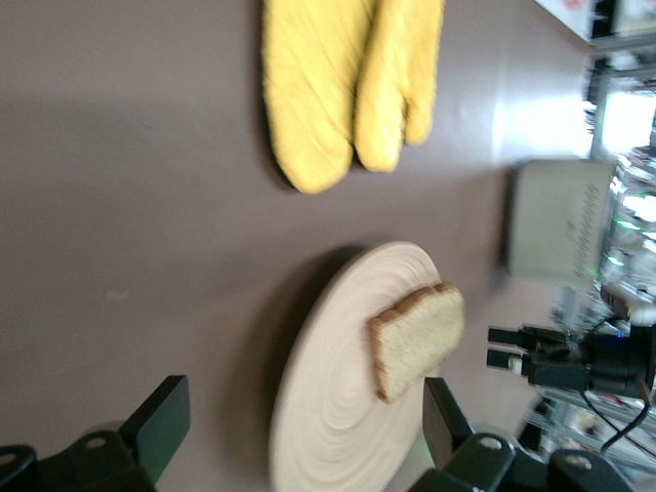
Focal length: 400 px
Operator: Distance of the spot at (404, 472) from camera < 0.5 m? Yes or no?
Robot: no
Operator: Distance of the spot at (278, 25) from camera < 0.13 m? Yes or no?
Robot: no
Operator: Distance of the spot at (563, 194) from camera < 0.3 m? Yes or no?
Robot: no
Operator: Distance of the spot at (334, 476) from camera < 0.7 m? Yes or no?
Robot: yes
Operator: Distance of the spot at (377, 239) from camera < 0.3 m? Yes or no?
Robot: no
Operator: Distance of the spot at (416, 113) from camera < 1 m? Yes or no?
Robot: yes
